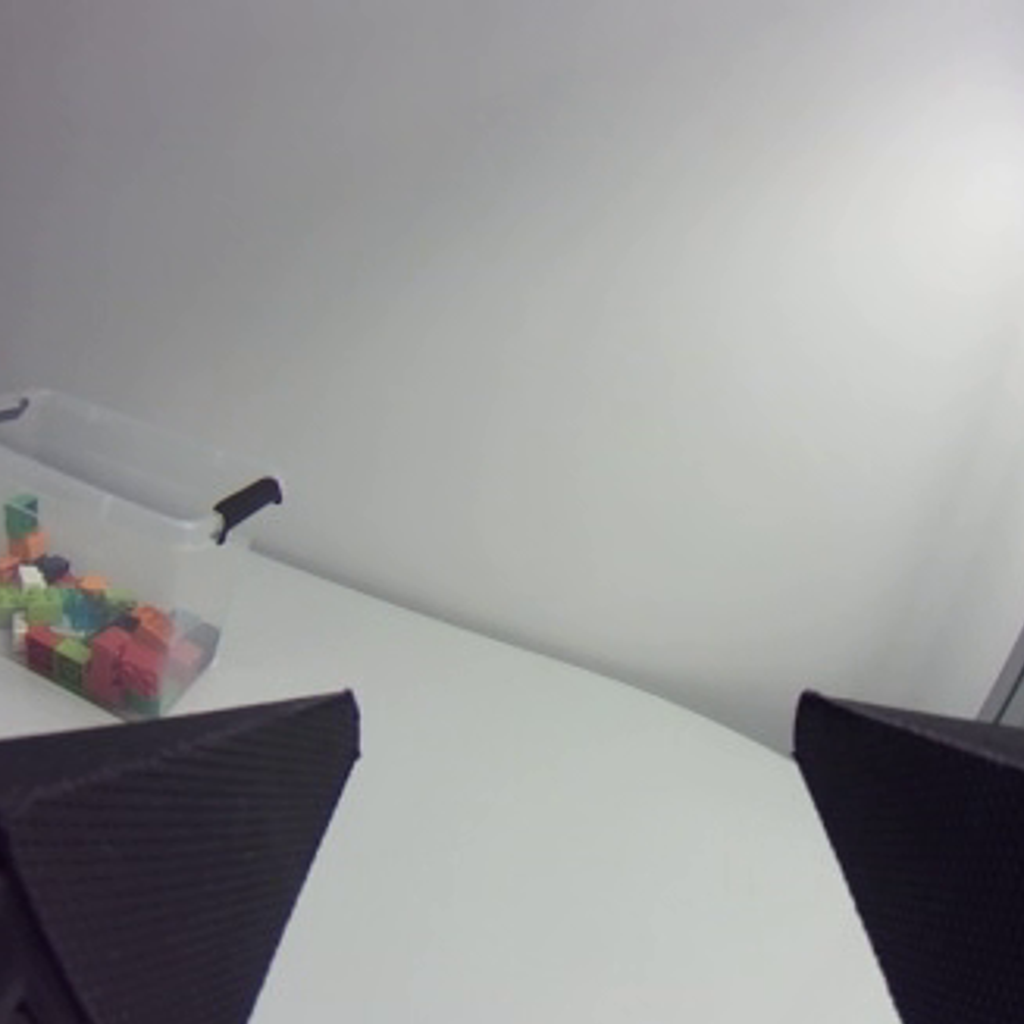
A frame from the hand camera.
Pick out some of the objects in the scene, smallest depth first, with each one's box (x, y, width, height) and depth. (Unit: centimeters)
1. colorful toy block: [22, 586, 44, 40]; 40.8 cm
2. colorful toy block: [119, 645, 44, 63]; 42.5 cm
3. colorful toy block: [85, 629, 47, 79]; 42.8 cm
4. colorful toy block: [163, 639, 44, 53]; 46.7 cm

